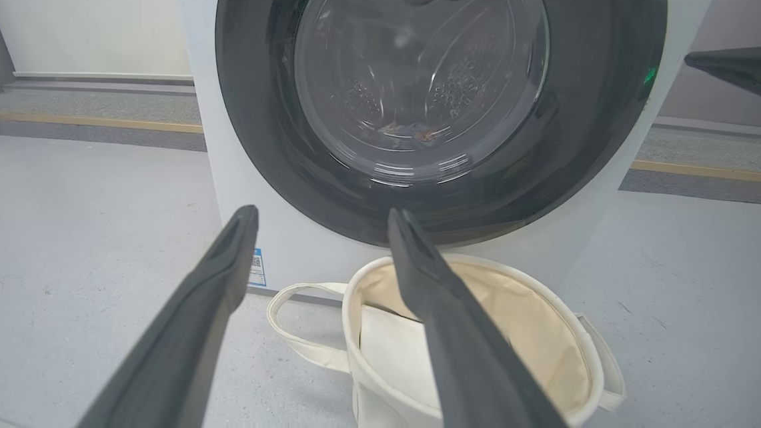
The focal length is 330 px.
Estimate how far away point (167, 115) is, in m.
1.450
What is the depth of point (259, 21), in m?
0.388
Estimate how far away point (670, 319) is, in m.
0.661
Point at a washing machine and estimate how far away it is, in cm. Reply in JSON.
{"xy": [434, 82], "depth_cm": 45.3}
